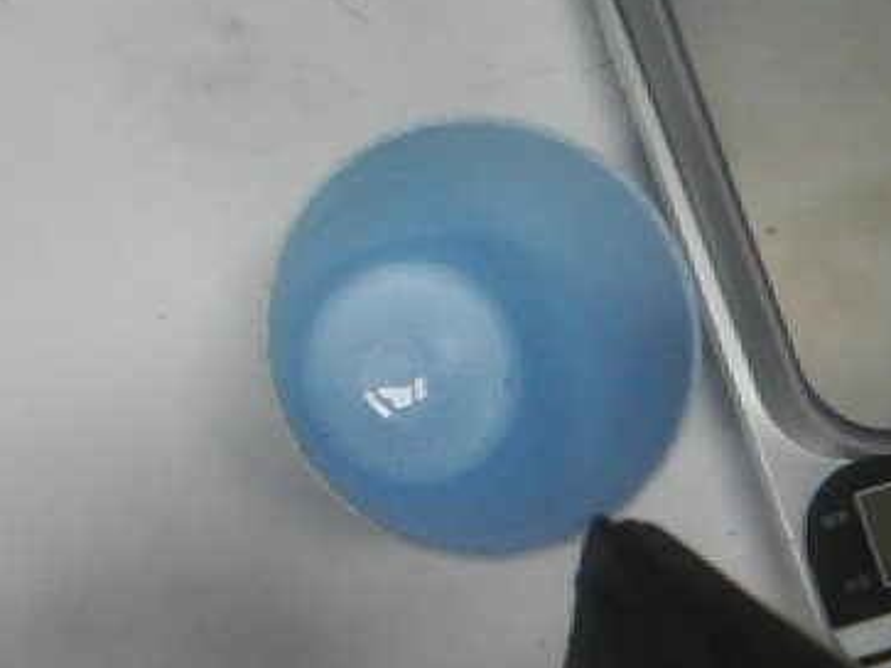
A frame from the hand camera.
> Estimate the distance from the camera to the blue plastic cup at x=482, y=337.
Depth: 287 millimeters.
